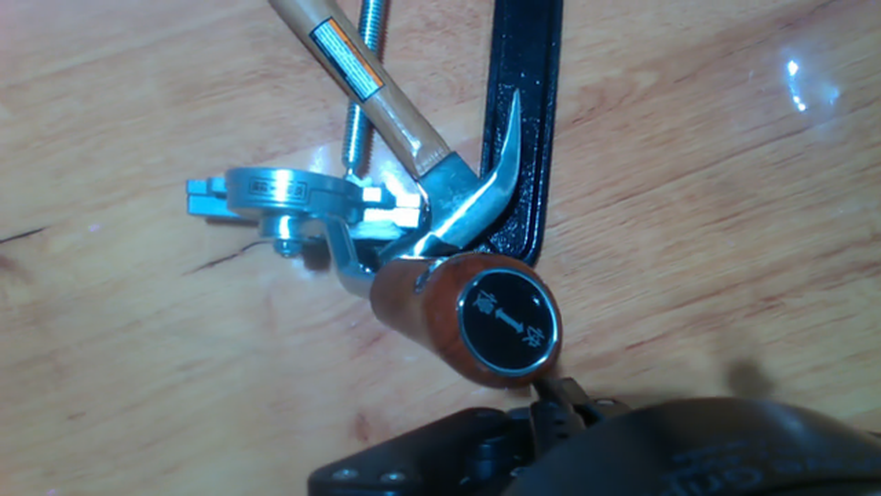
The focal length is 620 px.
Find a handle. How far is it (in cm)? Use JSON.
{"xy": [353, 62], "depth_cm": 38.4}
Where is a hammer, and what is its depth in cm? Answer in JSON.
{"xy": [465, 199], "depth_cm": 37.9}
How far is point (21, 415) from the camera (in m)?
0.417
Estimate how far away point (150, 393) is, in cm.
41.7
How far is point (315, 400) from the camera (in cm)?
41.6
